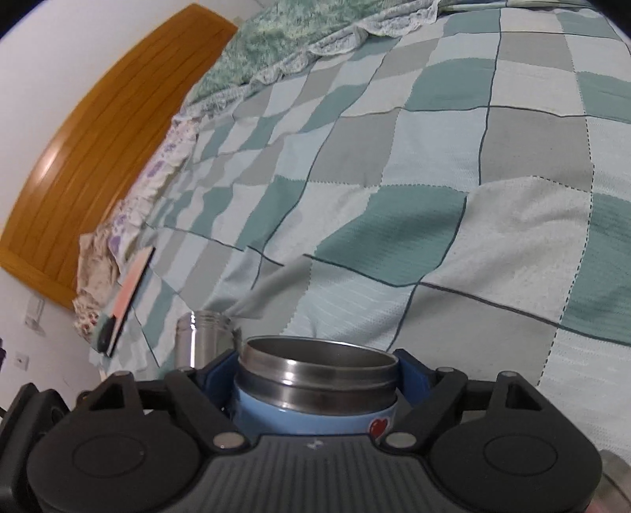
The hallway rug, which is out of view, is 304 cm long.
How far does the camera sit from pixel (191,124), in cm?
Answer: 85.2
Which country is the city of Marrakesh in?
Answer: Marrakesh is in Morocco.
Taking 20 cm as the threshold, is pixel (163,325) beyond it from the camera?
Answer: Yes
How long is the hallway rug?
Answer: 304 cm
Can you tell me whether the plain steel cup at pixel (202,335) or the wooden headboard at pixel (98,138) is closer to the camera?
Answer: plain steel cup
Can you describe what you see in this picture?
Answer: A bed with a patchwork cover in green, grey and white and a wooden headboard is seen at a tilt, with my black gripper and some metal containers at the bottom.
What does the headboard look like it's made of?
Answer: It looks like it's made of wood.
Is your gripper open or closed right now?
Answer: Open, around a cup
